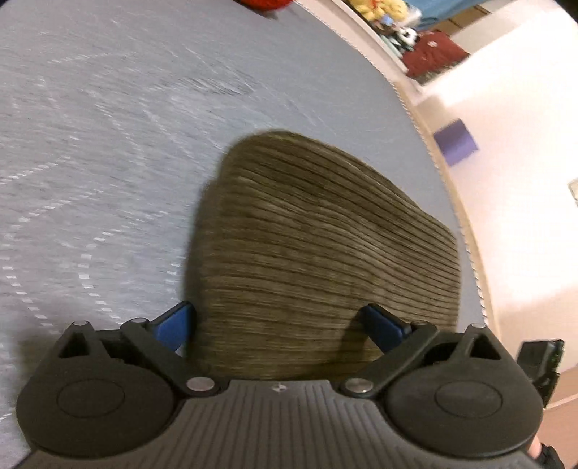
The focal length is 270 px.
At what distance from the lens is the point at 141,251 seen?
12.8 centimetres

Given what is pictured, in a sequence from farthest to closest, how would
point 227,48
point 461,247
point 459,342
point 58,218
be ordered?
point 461,247, point 227,48, point 58,218, point 459,342

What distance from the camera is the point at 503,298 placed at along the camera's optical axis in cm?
96.4

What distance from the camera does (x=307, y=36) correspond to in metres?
0.553

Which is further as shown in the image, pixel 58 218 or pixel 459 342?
pixel 58 218

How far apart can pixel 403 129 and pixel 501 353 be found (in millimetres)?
848

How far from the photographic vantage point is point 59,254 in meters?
0.097

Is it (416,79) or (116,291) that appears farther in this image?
(416,79)

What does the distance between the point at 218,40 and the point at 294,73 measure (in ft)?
0.451

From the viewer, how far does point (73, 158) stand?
0.114 meters

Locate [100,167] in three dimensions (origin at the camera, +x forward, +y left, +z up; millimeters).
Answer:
(125, 103, 43)

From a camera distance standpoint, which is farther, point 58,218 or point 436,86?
point 436,86

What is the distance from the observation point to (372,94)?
68.1 cm

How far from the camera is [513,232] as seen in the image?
96.6cm

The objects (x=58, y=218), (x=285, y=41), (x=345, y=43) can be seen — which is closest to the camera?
(x=58, y=218)

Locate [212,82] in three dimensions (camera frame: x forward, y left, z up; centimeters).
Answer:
(21.9, 6.6, 15.4)

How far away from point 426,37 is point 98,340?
1.785 m

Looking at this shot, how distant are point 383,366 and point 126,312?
0.113 metres

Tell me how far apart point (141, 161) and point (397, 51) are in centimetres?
150.8

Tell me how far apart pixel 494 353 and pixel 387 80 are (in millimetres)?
1486

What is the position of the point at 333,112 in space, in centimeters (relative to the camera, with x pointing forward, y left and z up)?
(38.2, -8.1, 20.3)

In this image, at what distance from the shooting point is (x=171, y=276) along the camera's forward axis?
0.134 meters

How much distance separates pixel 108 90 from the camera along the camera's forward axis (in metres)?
0.142
